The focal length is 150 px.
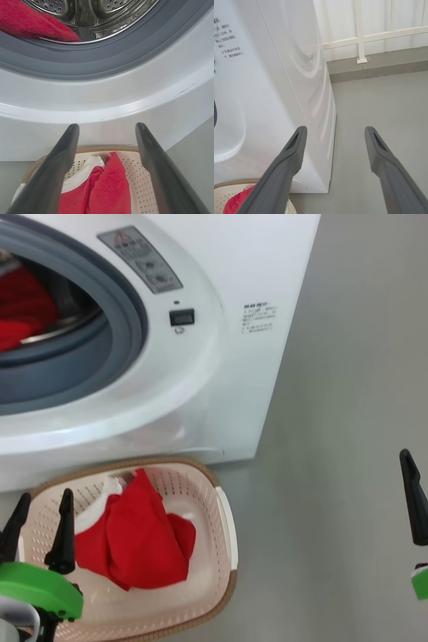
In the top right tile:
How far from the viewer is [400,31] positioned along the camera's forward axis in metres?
0.850

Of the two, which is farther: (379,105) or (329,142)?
(379,105)

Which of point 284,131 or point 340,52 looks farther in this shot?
point 340,52

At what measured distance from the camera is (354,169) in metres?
0.498

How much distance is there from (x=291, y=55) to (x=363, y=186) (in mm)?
429

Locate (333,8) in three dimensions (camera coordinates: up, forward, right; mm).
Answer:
(596, 860, 74)

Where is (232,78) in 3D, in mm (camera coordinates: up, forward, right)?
(41, 216, -127)

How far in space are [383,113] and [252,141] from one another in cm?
56.2

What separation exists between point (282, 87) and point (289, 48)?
84mm

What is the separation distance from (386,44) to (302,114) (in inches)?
38.10

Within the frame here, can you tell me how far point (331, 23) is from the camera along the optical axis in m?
0.912

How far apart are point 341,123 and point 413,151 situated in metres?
0.306

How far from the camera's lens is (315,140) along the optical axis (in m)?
0.365

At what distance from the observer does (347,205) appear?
42.1 cm

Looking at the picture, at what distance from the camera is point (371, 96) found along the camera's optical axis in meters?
0.778

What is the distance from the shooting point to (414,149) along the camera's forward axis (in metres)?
0.490

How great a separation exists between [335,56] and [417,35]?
1.881ft

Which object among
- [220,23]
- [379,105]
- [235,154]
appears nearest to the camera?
[220,23]

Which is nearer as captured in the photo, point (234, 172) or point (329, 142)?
point (234, 172)

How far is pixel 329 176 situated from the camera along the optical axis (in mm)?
472

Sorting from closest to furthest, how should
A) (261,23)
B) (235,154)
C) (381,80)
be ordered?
1. (261,23)
2. (235,154)
3. (381,80)

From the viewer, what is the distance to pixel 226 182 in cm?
43.4

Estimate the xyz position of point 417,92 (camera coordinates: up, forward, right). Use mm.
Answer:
(74, 706, 491)
